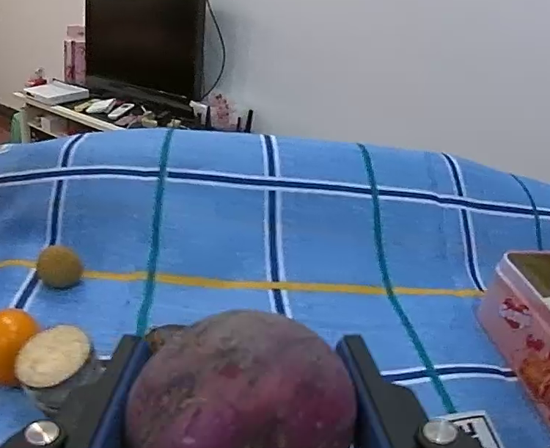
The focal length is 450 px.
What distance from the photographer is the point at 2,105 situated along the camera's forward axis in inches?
120.19

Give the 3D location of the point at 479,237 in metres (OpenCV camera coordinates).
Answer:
(0.165, 0.010, 0.333)

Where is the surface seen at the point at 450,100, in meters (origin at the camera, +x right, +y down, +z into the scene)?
(0.543, -0.378, 1.270)

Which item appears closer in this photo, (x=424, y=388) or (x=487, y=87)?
(x=424, y=388)

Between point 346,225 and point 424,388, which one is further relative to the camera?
point 346,225

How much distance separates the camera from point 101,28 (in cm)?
184.9

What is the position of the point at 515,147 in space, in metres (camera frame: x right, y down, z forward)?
(0.721, -0.227, 1.193)

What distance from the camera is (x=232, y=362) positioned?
7.9cm

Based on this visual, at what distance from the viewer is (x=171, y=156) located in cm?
32.1

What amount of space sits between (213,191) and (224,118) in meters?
1.320

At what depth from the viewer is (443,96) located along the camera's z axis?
4.200 feet

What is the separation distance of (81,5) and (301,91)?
4.854ft

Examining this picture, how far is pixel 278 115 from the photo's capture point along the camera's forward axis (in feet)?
5.410

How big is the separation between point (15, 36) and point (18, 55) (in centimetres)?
15.1

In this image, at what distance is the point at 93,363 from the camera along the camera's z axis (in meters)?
0.163

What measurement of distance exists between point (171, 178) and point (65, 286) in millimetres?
108

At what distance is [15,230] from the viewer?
0.945 ft

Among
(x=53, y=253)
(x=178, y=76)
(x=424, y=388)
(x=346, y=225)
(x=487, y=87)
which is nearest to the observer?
(x=424, y=388)

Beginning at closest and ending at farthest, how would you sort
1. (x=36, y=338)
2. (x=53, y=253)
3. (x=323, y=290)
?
(x=36, y=338), (x=53, y=253), (x=323, y=290)

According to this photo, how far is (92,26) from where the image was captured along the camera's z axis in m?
1.868

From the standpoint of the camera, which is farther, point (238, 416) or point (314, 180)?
point (314, 180)

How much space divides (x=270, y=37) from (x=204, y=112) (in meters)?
0.373

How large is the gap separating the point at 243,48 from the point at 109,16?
0.698 m
